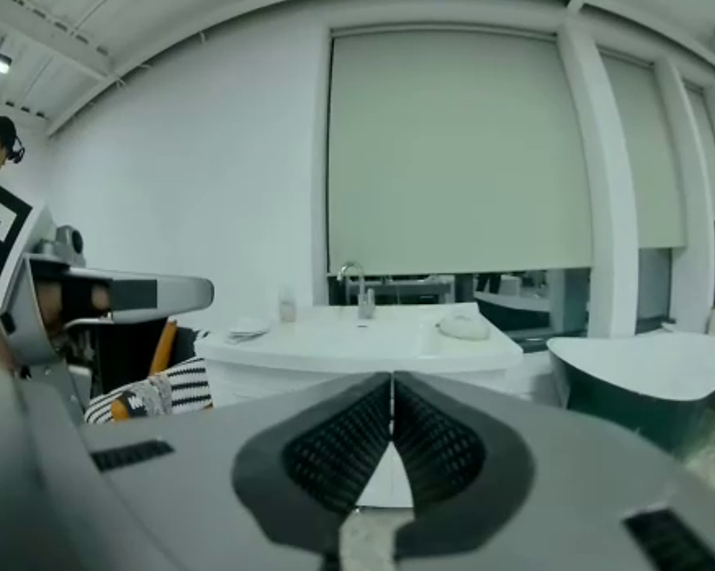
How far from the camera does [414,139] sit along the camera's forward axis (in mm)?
1040

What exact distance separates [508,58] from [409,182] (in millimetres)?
1028

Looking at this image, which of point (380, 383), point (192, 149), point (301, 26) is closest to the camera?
point (380, 383)

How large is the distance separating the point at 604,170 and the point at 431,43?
1.25 meters

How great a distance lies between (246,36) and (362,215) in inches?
50.93

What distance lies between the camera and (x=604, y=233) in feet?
3.13

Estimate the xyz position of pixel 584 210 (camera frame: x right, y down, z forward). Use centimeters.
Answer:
(122.5, -37.2, 95.9)

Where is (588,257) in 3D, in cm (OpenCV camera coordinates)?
(126.2, -11.0, 101.0)

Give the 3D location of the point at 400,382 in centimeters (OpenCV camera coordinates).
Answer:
(1.7, 4.1, 10.2)

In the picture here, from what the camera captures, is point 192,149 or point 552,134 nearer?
point 552,134

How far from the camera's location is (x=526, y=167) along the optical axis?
38.71 inches

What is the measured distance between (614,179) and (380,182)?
4.384 feet

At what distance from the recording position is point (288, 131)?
992 mm

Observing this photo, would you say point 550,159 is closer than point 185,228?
Yes

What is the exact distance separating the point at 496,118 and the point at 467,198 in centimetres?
49.1

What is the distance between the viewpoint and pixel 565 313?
1.32 m

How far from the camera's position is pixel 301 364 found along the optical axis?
58.0 centimetres

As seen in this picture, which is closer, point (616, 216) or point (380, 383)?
point (380, 383)

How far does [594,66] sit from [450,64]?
100.9cm

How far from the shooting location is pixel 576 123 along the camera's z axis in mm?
884

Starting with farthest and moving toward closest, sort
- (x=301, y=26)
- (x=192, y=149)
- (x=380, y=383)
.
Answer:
(x=192, y=149)
(x=301, y=26)
(x=380, y=383)

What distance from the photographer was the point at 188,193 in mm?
1286

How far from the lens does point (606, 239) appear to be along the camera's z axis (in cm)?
95.0
